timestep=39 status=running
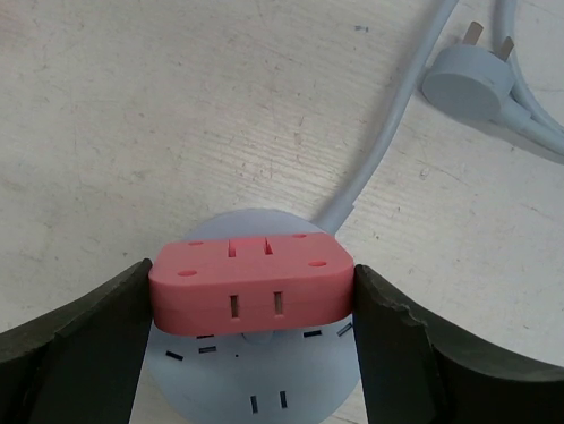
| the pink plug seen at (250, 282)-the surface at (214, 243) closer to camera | The pink plug seen at (250, 282). |
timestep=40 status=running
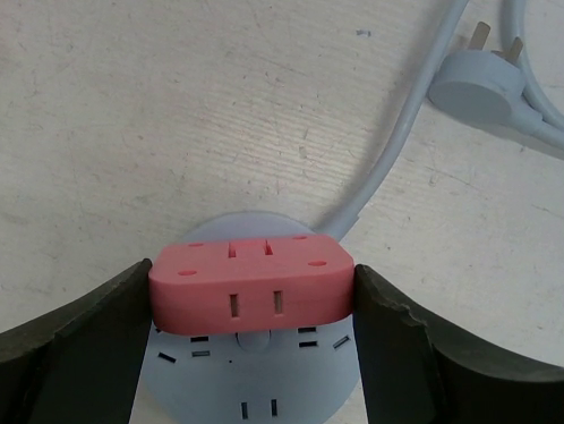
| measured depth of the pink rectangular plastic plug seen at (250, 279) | 12.7 centimeters. |
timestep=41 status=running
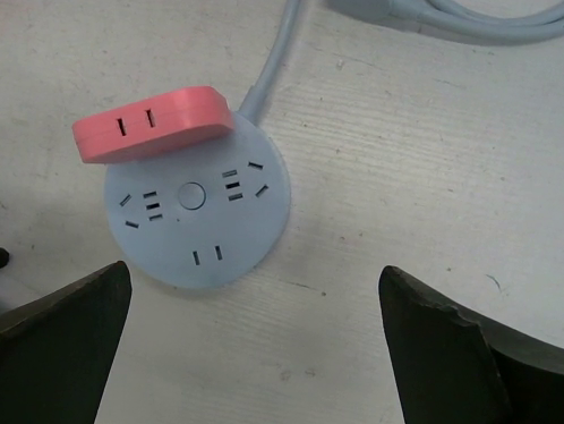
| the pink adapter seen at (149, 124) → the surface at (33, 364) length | 11.2 centimeters. |
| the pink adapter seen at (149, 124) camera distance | 17.9 centimeters. |
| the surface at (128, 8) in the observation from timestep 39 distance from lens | 21.3 centimeters. |
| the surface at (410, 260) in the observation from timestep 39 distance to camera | 22.2 centimeters. |
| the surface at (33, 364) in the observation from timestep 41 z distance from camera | 9.0 centimeters. |
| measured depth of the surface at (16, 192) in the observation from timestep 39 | 20.9 centimeters. |
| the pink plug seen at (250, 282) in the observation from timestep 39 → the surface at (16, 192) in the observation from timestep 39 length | 14.8 centimeters. |
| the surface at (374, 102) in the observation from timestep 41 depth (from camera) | 25.5 centimeters. |
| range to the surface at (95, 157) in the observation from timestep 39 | 21.2 centimeters. |
